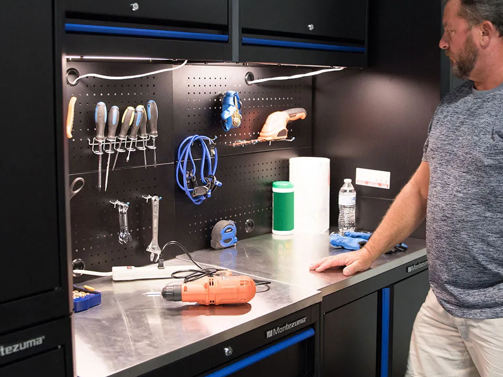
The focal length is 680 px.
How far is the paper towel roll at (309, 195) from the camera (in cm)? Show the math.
Edge pixels: (309, 156), (309, 234)
Physical size across the view ≈ 32.5 cm
Size in the image = 234 - 156 = 78 px
Depth = focal length * physical size / size in the image = 680 * 32.5 / 78 = 283.3 cm
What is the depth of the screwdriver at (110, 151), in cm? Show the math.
Edge pixels: (115, 105), (105, 191)
Physical size across the view ≈ 27.2 cm
Size in the image = sqrt((115 - 105)^2 + (191 - 105)^2) = 87 px
Depth = focal length * physical size / size in the image = 680 * 27.2 / 87 = 212.6 cm
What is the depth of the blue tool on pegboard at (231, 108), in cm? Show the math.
Edge pixels: (228, 90), (228, 131)
Physical size across the view ≈ 15.3 cm
Size in the image = 131 - 90 = 41 px
Depth = focal length * physical size / size in the image = 680 * 15.3 / 41 = 253.8 cm
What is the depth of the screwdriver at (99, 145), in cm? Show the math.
Edge pixels: (103, 102), (97, 187)
Physical size across the view ≈ 26.7 cm
Size in the image = sqrt((103 - 97)^2 + (187 - 102)^2) = 85 px
Depth = focal length * physical size / size in the image = 680 * 26.7 / 85 = 213.6 cm
